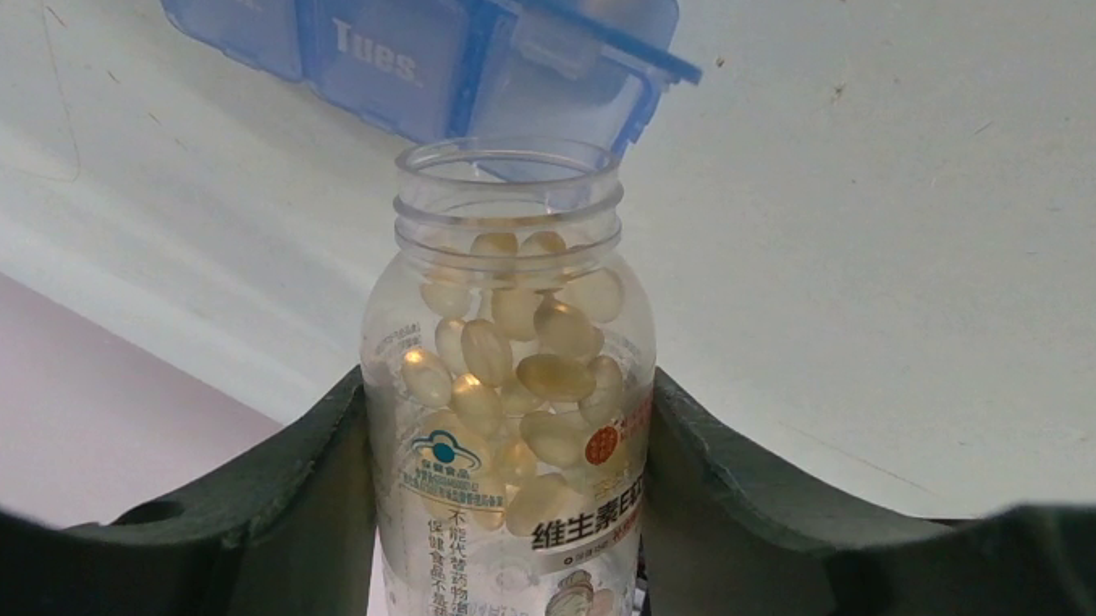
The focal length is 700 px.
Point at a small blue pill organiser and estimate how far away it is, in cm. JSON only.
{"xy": [458, 36], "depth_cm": 10.3}
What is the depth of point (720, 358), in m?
0.204
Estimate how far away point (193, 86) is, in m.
0.184
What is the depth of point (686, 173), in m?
0.143
